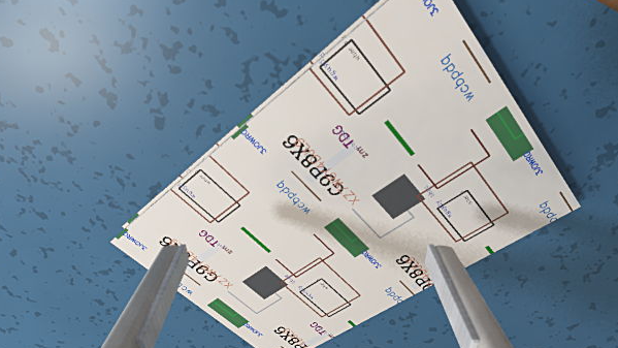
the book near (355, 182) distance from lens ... 174mm
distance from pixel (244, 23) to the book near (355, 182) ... 85mm
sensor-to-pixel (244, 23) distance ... 155mm
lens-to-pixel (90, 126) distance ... 179mm
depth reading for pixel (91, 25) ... 156mm
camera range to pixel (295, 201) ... 180mm
